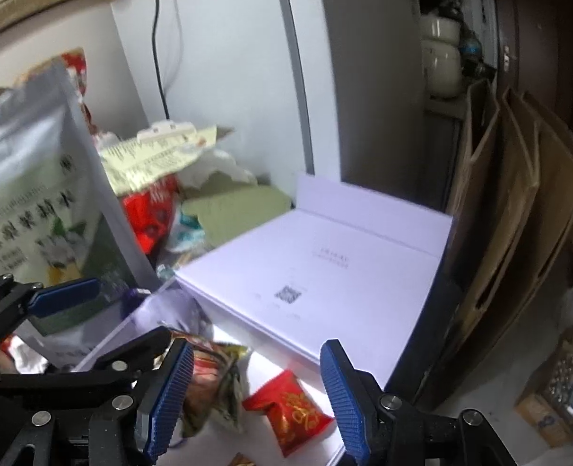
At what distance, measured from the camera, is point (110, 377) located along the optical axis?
0.297 ft

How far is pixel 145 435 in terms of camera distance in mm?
54

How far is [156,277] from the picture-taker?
0.936 feet

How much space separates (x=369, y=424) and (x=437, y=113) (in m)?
0.972

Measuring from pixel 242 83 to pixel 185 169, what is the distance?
6.13 inches

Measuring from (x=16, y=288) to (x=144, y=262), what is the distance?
15.6 centimetres

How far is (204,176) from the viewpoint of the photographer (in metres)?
0.426

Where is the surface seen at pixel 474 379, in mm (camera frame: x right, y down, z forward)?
(708, 500, 804)

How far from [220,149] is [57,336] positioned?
1.306 ft

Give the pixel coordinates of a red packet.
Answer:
(290, 410)

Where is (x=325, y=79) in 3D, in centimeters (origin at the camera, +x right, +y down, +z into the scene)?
(4.8, -17.9, 30.3)

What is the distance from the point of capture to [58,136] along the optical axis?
0.166 metres

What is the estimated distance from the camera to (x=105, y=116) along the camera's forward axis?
1.729 feet

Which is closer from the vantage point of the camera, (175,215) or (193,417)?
(193,417)

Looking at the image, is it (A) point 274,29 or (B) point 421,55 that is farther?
(B) point 421,55

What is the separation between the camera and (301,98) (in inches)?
13.39

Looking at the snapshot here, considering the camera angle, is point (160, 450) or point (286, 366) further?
point (286, 366)

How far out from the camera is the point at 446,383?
649 mm
